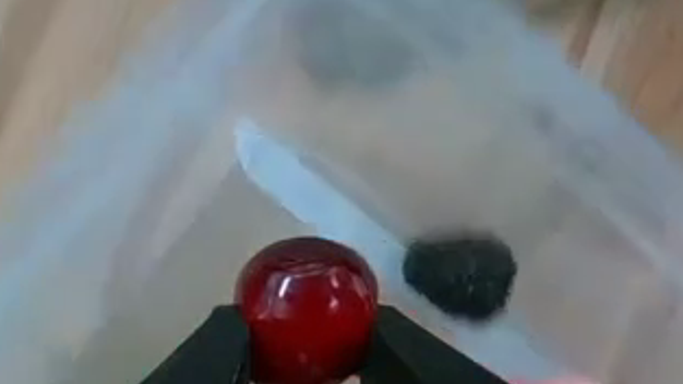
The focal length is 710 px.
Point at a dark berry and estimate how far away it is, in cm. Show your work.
Pixel: (459, 276)
Edge pixels: (405, 264), (512, 283)
Apparent size = sqrt((512 - 405)^2 + (283 - 264)^2) = 109 px
Actual size ≈ 2.7 cm
Distance = focal length * actual size / apparent size = 710 * 2.7 / 109 = 17.6 cm
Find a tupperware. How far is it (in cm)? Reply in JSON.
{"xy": [542, 127], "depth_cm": 19.4}
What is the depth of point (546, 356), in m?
0.194
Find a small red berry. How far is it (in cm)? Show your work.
Pixel: (308, 313)
Edge pixels: (250, 330), (377, 301)
Apparent size = sqrt((377 - 250)^2 + (330 - 301)^2) = 130 px
Actual size ≈ 1.8 cm
Distance = focal length * actual size / apparent size = 710 * 1.8 / 130 = 9.8 cm
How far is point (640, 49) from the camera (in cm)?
19.9
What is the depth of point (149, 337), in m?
0.180
